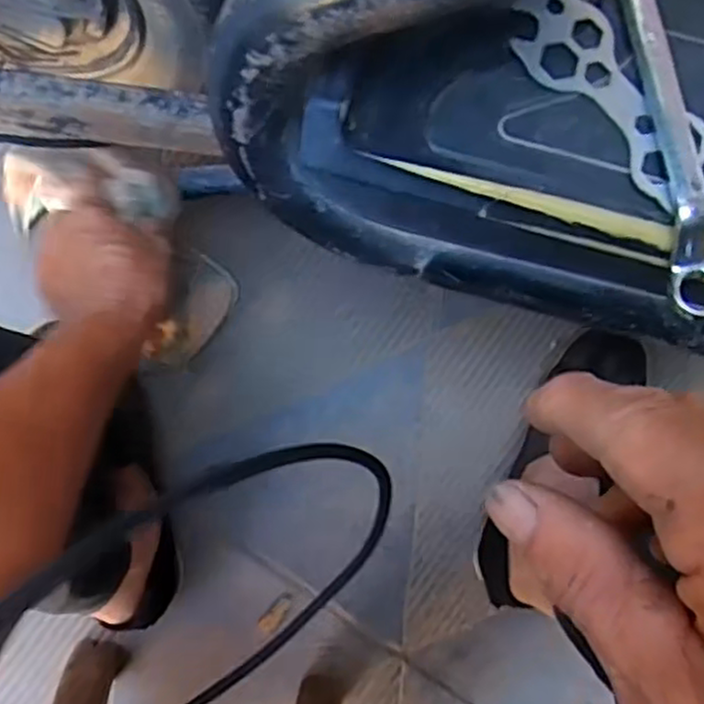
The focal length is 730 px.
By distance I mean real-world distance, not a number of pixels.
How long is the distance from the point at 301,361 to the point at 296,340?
0.018 meters

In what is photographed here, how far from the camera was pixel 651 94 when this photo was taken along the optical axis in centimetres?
33.3

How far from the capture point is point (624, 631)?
0.151 m

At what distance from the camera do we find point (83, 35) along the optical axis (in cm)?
48.7

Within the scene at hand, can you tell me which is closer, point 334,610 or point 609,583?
point 609,583

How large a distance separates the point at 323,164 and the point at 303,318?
0.313 metres

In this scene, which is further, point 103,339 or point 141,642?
point 141,642

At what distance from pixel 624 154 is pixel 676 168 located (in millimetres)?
23

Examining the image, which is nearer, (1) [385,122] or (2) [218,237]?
(1) [385,122]

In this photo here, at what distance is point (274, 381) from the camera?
24.98 inches

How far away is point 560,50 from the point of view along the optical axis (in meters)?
0.334

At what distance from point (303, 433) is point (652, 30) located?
41.7cm

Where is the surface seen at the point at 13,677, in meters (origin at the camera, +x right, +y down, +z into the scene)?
(-0.286, 0.275, 0.616)

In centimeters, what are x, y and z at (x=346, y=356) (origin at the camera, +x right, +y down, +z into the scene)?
(-0.5, 0.4, 64.2)

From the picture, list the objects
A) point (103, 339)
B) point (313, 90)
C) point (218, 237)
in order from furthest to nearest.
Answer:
1. point (218, 237)
2. point (103, 339)
3. point (313, 90)

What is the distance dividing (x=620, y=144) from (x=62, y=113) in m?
0.301

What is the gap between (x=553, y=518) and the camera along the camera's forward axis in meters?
0.169

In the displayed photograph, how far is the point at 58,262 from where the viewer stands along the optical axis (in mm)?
454

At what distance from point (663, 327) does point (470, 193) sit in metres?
0.143

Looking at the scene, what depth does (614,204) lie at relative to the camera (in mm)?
331

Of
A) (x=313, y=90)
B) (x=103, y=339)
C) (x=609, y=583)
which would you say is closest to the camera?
(x=609, y=583)

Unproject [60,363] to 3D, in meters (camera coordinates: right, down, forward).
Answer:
(-0.140, 0.006, 0.355)

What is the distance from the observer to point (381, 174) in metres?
0.325
